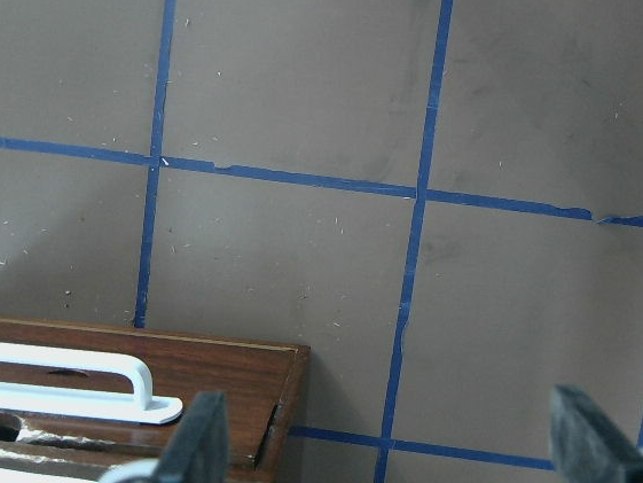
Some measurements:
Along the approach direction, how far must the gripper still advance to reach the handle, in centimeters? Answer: 19.8 cm
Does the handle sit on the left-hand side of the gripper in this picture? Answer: Yes
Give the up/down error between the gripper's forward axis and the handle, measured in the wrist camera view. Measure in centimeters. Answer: Down: 10.1 cm
